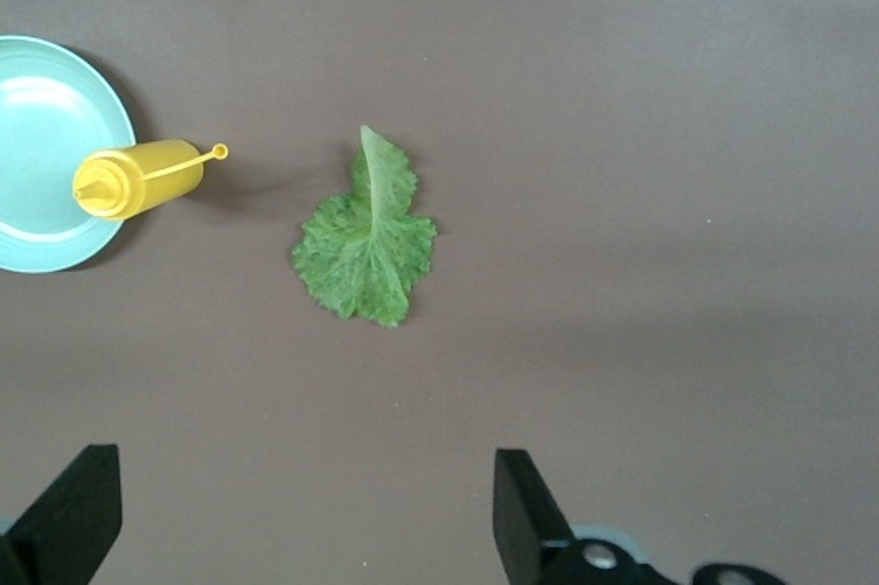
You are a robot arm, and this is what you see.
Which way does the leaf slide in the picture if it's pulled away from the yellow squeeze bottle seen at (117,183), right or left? right
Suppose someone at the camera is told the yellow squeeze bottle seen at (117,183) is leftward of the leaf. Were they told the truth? yes
